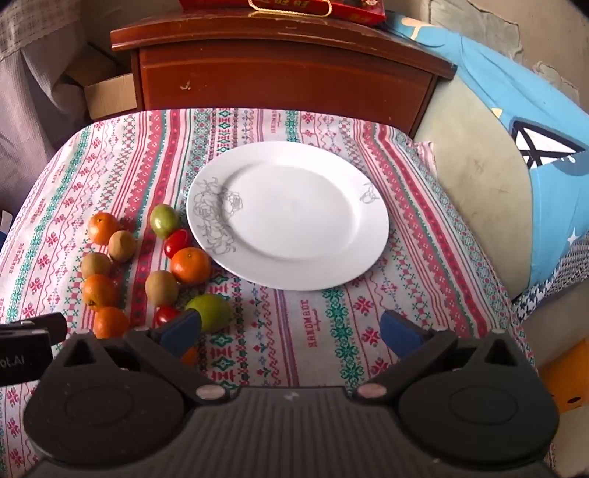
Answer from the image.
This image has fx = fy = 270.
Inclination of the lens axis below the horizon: 51°
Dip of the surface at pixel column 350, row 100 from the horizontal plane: 89°
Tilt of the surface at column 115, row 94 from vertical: 14°
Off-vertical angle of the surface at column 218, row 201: 66°
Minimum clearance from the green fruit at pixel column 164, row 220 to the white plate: 1.0 centimetres
